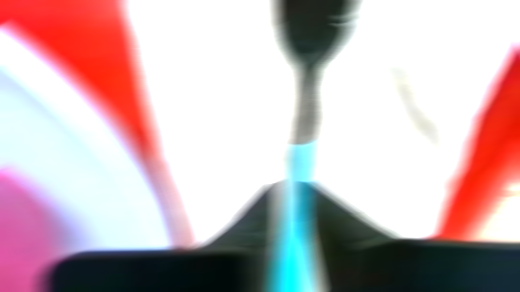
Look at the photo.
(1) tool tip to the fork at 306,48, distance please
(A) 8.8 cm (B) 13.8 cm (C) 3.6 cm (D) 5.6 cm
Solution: D
